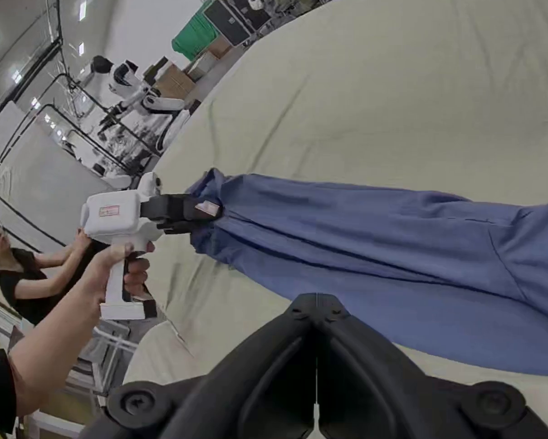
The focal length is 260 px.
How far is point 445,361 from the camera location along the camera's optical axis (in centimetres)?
16.5

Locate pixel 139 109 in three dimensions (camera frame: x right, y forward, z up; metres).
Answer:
(-1.521, 2.459, 1.148)

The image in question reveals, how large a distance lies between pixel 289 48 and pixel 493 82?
0.858 meters

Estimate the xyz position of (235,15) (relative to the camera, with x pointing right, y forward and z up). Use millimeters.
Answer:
(-944, 4097, 4017)

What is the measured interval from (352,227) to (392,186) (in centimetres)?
7.8

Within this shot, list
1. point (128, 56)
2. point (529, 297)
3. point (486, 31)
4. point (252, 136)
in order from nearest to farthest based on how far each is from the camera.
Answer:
point (529, 297)
point (486, 31)
point (252, 136)
point (128, 56)

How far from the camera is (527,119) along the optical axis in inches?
7.23

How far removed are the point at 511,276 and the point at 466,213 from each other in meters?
0.075

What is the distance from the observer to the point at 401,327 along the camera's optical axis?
8.01 inches

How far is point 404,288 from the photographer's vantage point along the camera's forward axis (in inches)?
8.61

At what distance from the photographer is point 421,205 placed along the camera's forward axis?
0.232m

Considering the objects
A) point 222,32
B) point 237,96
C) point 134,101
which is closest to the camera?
point 237,96

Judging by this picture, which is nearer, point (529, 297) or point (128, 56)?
point (529, 297)

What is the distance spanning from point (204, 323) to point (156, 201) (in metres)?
0.205

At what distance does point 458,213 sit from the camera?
202 mm

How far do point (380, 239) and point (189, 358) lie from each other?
34.8cm

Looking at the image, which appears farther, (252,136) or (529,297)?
(252,136)

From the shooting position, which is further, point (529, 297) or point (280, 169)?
point (280, 169)

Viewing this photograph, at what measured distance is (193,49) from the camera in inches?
288.40

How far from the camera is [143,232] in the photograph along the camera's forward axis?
371 millimetres

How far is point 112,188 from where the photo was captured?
2005 mm

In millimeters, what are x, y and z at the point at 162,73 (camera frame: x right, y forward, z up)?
(-3308, 6123, 3942)

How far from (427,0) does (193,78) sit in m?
7.823
